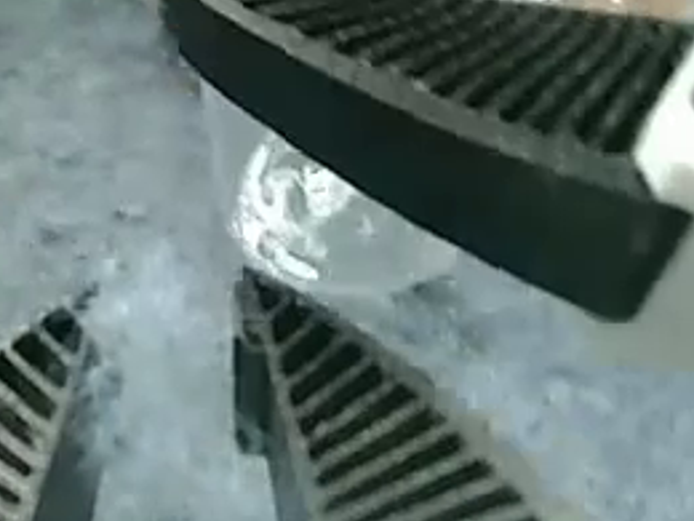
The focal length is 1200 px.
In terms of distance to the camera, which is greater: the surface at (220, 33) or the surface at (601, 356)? The farther one is the surface at (601, 356).
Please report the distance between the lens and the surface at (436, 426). Maybe 10.6 cm.
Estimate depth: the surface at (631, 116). It's roughly 11.0 cm from the lens.
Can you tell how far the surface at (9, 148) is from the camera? About 30.9 cm from the camera.
